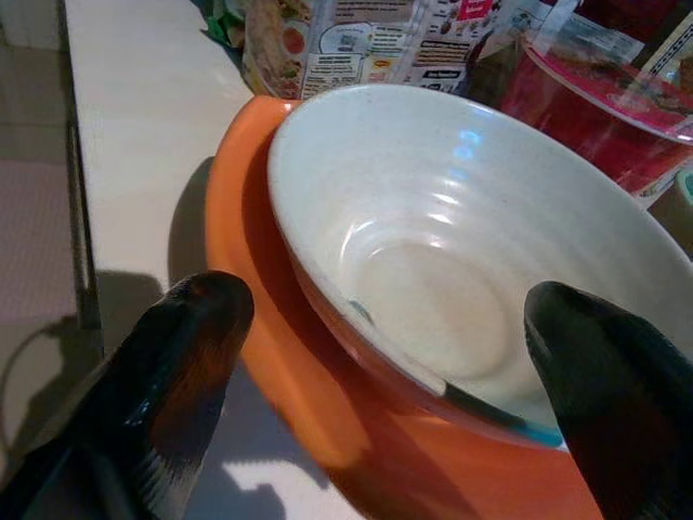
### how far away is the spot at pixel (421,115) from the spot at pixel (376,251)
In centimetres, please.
6.4 cm

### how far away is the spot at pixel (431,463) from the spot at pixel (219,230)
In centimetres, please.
8.6 cm

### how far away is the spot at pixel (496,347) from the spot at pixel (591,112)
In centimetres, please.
15.2 cm

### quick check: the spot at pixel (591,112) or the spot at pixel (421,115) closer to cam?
the spot at pixel (421,115)

